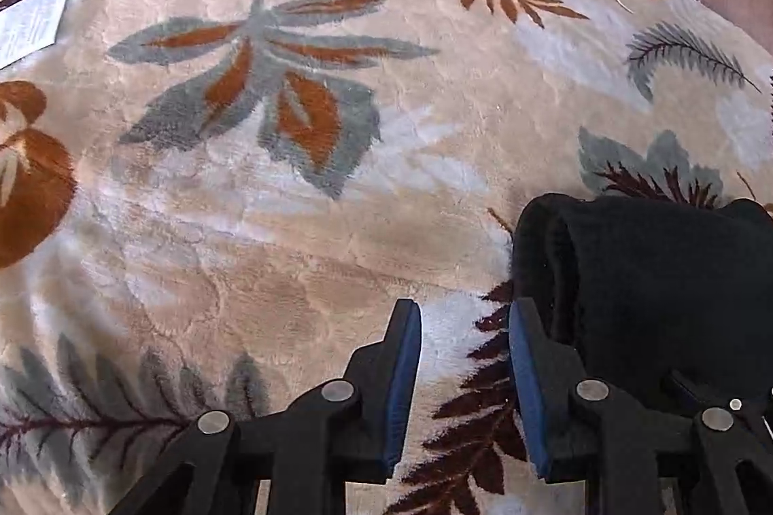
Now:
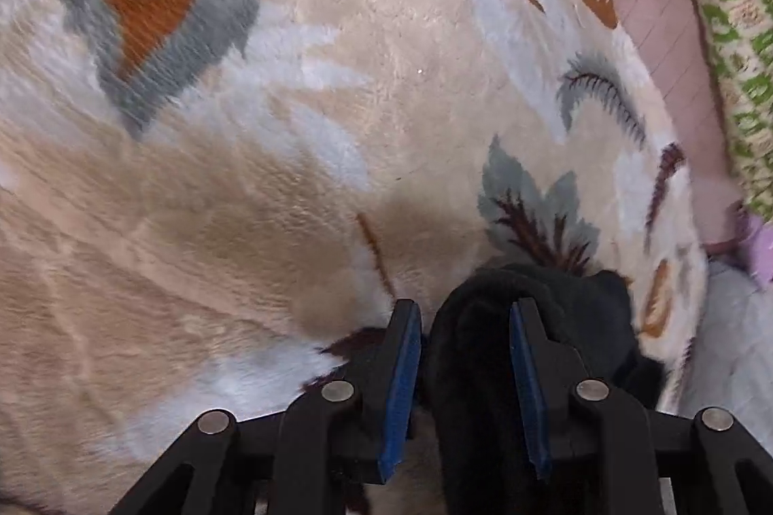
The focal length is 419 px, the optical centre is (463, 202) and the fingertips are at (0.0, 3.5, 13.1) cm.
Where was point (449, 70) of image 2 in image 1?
[521, 99]
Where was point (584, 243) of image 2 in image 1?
[705, 185]
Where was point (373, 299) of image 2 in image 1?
[511, 260]
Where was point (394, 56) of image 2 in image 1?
[476, 105]
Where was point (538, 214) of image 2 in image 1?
[645, 173]
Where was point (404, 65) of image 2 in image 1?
[485, 108]
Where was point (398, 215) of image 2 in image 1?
[516, 204]
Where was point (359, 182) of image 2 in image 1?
[481, 189]
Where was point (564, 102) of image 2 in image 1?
[637, 79]
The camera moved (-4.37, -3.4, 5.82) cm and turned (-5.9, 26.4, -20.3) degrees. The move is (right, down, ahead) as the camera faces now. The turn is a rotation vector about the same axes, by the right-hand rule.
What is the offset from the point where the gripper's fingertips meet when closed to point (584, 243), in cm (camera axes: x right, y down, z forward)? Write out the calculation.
Same point in image 1: (705, 185)
Lens distortion: too large to triangulate
Depth ≈ 29.1 cm
Right of the camera ≈ 8.7 cm
Down from the camera ≈ 2.9 cm
Offset = (right, down, depth) − fingertips = (8.7, 2.9, 29.1) − (0.0, 3.5, 13.1) = (8.7, -0.6, 16.0) cm
Between the fingers? no
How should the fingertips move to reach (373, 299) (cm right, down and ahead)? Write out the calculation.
Same point in image 1: (511, 260)
Lens distortion: small
With the camera's turn undone = (511, 260) rotated by (5.9, -26.4, 20.3) degrees = (299, 197)
Disparity in y = 197 − 299 = -102 px
Pixels from centre = 197 − 202 = -5 px
Depth = (focal length × move down − pixels from centre × move ahead) ÷ disparity = (419 × (-3.4) − (-5) × 5.82) ÷ (-102) = (-1424.6 − (-29.1)) ÷ (-102) = -1395.5 ÷ (-102) = 13.7 cm
Right of the camera ≈ -3.0 cm
Down from the camera ≈ 3.3 cm
Offset = (right, down, depth) − fingertips = (-3.0, 3.3, 13.7) − (0.0, 3.5, 13.1) = (-3.0, -0.2, 0.6) cm
Between the fingers? maybe
